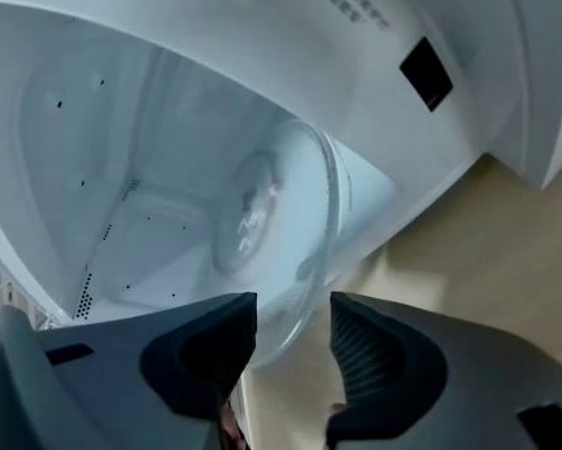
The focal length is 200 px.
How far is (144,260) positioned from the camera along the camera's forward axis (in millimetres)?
275

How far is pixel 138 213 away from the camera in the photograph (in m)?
0.300

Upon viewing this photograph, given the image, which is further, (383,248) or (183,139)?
(183,139)

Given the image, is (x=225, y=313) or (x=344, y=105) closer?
(x=344, y=105)

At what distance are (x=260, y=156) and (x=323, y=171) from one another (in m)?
0.142

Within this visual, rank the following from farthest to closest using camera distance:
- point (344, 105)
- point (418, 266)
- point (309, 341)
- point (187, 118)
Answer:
point (187, 118) → point (309, 341) → point (418, 266) → point (344, 105)

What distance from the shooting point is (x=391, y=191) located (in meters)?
0.083

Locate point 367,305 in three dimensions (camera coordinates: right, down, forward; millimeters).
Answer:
(38, 37, 81)

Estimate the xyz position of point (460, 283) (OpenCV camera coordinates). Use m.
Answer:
(0.099, 0.036, 0.085)

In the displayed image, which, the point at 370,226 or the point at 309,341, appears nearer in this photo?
the point at 370,226

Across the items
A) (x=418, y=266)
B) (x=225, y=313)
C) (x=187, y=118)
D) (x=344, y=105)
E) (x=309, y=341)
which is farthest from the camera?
(x=187, y=118)

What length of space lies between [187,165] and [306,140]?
24.8 centimetres

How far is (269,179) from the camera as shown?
220mm

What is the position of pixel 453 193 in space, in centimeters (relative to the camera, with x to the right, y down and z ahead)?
(10.6, -1.6, 9.5)

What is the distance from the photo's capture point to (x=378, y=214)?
0.090m

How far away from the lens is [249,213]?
9.62 inches

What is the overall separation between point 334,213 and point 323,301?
0.092 meters

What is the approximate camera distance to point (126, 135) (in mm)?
225

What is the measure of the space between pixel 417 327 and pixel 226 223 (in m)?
0.288

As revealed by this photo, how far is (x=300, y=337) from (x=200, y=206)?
301 mm

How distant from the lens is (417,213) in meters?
0.093

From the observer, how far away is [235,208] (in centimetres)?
28.9

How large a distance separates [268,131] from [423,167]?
23.1 centimetres
